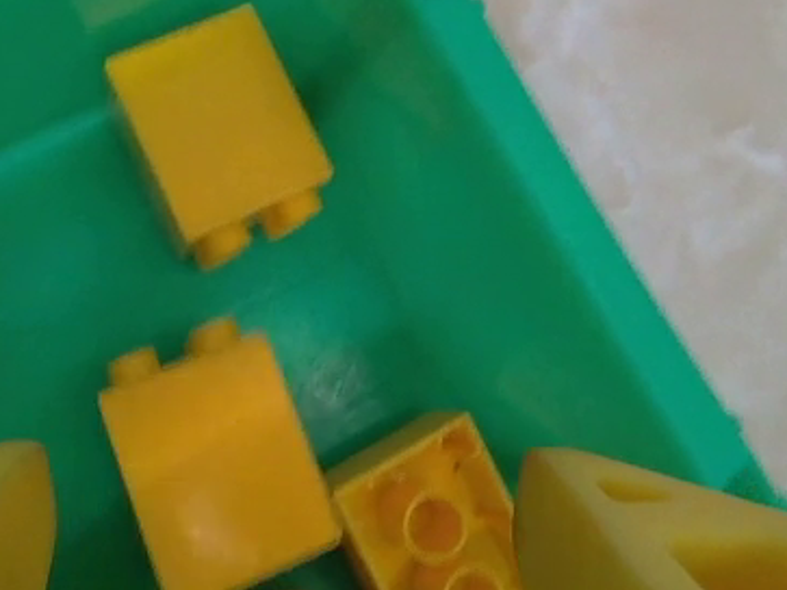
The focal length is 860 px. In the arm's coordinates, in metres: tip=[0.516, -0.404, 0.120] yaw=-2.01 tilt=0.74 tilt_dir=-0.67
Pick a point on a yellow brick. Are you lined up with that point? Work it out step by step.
Yellow brick: at (217, 120)
Spot straight below the gripper: (219, 457)
Offset right in the picture ≈ -0.002 m
Offset up in the picture ≈ 0.061 m
Picture right, in the arm's axes = (cos(yaw), sin(yaw)) = (cos(-2.01), sin(-2.01)) = (-0.425, -0.905)
Picture up, in the arm's axes = (-sin(yaw), cos(yaw)) = (0.905, -0.425)
Move = offset right × picture right + offset up × picture up = -0.002 × (-0.425, -0.905) + 0.061 × (0.905, -0.425) = (0.056, -0.024) m
Target = tip + move = (0.516, -0.404) + (0.056, -0.024) = (0.572, -0.428) m
Distance to move = √(0.056² + (-0.024)²) = 0.061 m
Lined up (within 0.02 m)? 0.061 ≥ 0.02, so no
